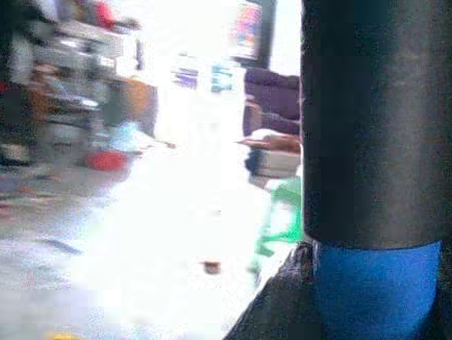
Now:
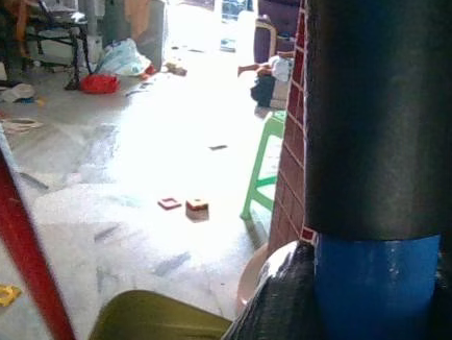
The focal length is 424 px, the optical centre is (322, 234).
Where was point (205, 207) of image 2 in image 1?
[217, 263]
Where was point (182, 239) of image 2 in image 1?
[199, 290]
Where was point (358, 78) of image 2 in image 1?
on the gripper
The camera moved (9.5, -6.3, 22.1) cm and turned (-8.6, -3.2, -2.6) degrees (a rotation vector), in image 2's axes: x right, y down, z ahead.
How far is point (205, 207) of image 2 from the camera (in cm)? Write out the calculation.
In image 1: (217, 263)
Lens distortion: small
Corrected for the turn = (217, 263) rotated by (8.6, 3.2, 2.6) degrees = (242, 195)
Parallax in x = 242 - 205 = 37 px
Pixels from centre = 242 - 322 = -80 px
Depth = (focal length · move right - pixels from centre · move ahead) / parallax = (424 · 9.5 - (-80) · 22.1) / 37 = (4028 - (-1768)) / 37 = 5796 / 37 = 156.6 cm
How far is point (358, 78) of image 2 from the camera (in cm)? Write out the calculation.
In image 1: it moves with the camera, so can't triangulate
Estimated depth ≈ 6.0 cm
